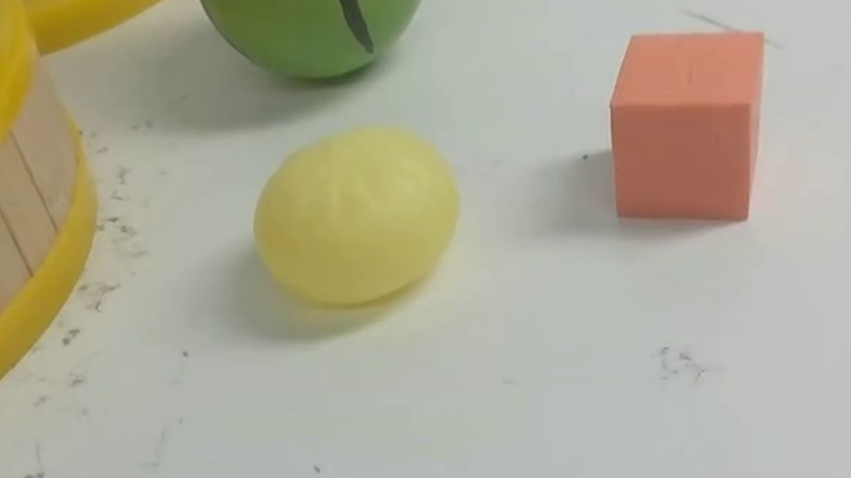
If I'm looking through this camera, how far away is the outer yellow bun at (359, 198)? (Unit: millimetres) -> 310 mm
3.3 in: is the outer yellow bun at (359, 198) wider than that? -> no
